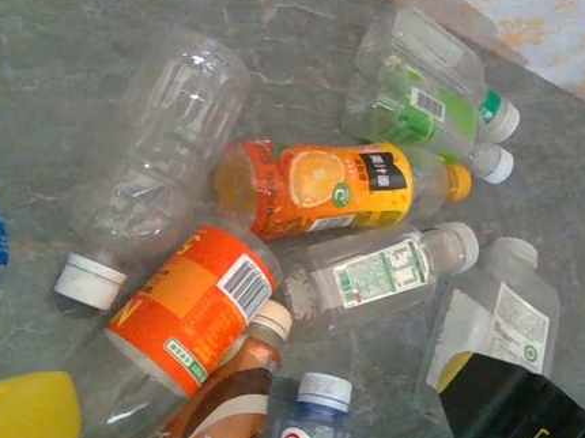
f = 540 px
Query: Would a rightward swipe starting at the orange juice bottle located at (x=331, y=187), as seen by the camera, head toward the white printed label located at (x=501, y=329)?
Result: yes
Query: Someone behind the camera has a finger on the orange juice bottle located at (x=331, y=187). Should I tell them to slide it right or left to reach the orange-labelled bottle located at (x=188, y=302)?
Result: left
Query: Ranked by vertical place in the image, with rank 1 nearest the top edge, which of the orange juice bottle located at (x=331, y=187) or the orange-labelled bottle located at (x=188, y=302) has the lower-numbered rank?
Result: the orange juice bottle
Query: To bring the white printed label located at (x=501, y=329) toward the orange-labelled bottle located at (x=188, y=302), should the gripper drag it leftward in the image?
Result: yes
Query: With image rows numbered from the top starting at zero, is the row number of the orange-labelled bottle located at (x=188, y=302) smaller than that of the orange juice bottle located at (x=331, y=187)?
Result: no
Query: Of the white printed label located at (x=501, y=329) and the orange-labelled bottle located at (x=188, y=302), is the orange-labelled bottle located at (x=188, y=302) the one that isn't nearer the camera?
Result: no
